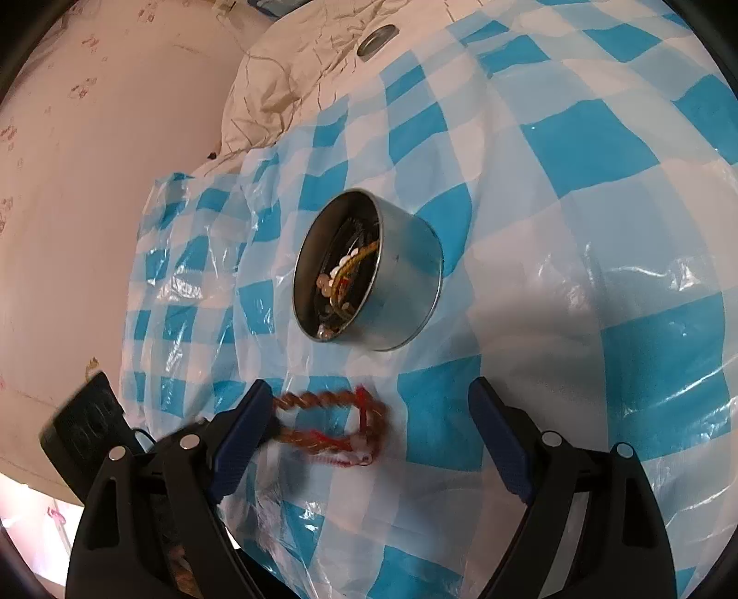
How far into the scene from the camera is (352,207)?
0.186m

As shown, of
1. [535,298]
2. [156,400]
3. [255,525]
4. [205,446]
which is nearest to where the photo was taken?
[205,446]

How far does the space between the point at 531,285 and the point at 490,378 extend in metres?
0.044

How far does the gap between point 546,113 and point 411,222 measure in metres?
0.105

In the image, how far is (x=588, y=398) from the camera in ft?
0.263

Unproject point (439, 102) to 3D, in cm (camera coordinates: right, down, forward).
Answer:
(6.0, -17.9, 19.4)

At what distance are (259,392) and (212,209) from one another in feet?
1.418

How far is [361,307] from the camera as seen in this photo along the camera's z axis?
0.455 feet

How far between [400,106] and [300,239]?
0.173 metres

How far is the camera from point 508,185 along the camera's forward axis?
0.382ft

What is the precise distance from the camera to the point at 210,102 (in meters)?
0.687

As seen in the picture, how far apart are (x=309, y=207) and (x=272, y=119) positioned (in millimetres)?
501

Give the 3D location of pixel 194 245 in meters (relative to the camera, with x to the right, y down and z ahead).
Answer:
(-0.283, -0.101, 0.386)

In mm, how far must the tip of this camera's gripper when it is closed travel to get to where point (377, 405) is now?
50

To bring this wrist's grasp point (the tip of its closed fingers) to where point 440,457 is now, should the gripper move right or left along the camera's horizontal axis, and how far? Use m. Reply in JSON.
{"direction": "right", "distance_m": 0.035}

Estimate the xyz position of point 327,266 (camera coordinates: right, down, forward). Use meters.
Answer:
(-0.034, -0.033, 0.218)

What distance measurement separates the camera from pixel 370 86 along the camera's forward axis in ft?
0.978

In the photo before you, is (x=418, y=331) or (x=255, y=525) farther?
(x=255, y=525)

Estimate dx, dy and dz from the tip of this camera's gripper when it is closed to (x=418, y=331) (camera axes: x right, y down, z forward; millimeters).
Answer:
(27, -23, 37)

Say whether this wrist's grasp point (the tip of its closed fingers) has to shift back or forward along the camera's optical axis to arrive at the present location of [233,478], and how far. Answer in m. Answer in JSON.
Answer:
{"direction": "back", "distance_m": 0.059}

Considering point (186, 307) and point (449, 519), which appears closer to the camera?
point (449, 519)

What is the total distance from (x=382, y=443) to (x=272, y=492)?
0.123 m

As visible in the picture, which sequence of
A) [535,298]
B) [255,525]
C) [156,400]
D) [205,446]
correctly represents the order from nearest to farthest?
[205,446], [535,298], [255,525], [156,400]

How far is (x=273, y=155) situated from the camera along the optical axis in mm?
337

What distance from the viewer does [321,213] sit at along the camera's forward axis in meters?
0.197

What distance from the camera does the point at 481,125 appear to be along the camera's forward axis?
151mm

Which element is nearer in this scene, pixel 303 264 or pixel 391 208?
pixel 391 208
